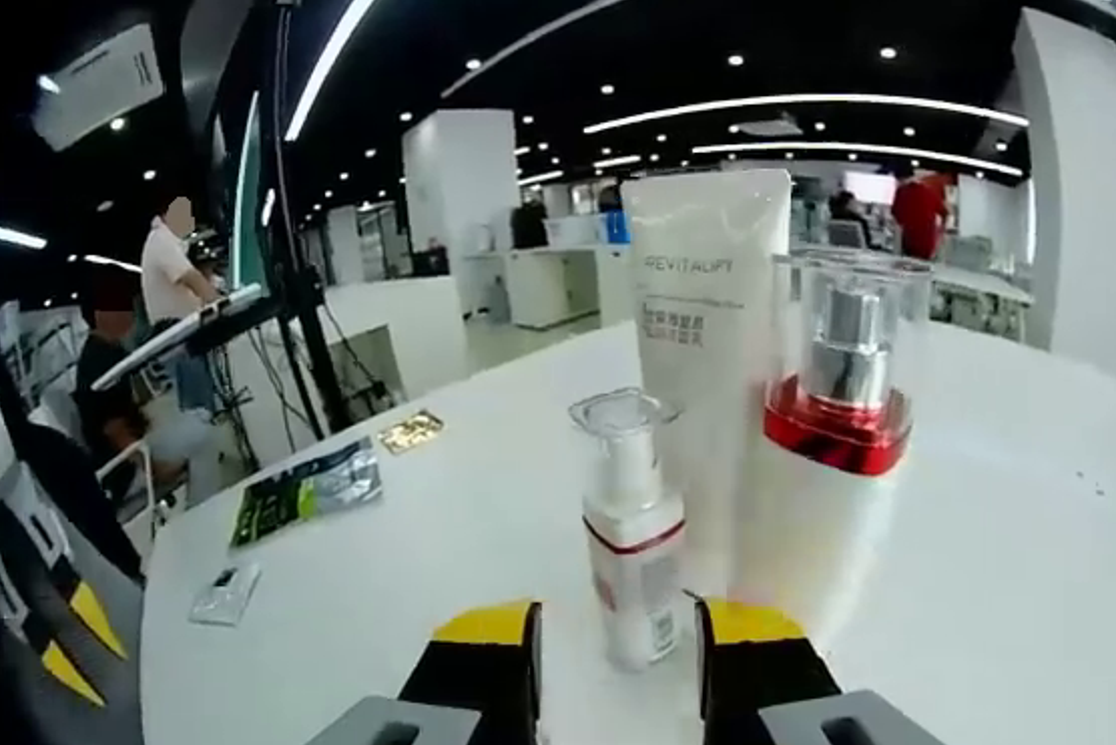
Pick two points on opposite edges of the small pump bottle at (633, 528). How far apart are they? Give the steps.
Real span: about 3.2 cm
Endpoints: (586, 534), (686, 522)
Span in pixels = sqrt((686 - 586)^2 + (534 - 522)^2) = 101 px
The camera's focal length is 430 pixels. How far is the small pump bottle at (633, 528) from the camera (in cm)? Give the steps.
Distance from the camera = focal length * real span / span in pixels = 430 * 3.2 / 101 = 13.6 cm
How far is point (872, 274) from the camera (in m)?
0.080
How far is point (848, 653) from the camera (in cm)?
15.3
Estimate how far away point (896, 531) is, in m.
0.217
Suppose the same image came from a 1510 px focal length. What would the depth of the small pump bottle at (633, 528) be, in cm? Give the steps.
Distance from the camera = focal length * real span / span in pixels = 1510 * 3.2 / 101 = 47.8 cm
